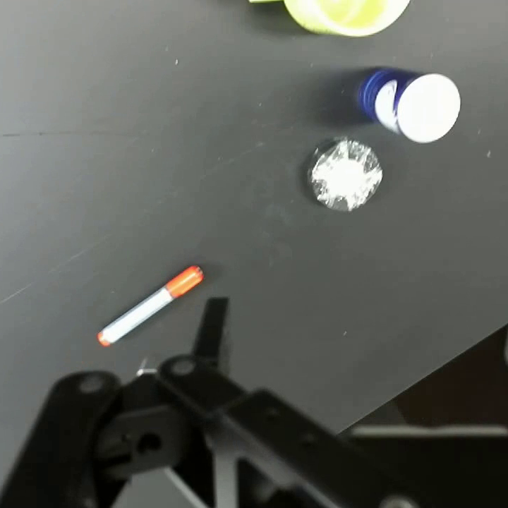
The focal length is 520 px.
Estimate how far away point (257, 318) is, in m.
0.590
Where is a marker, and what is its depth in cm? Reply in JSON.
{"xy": [190, 277], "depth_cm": 53.9}
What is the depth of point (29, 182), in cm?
48.4
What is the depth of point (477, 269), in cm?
62.6
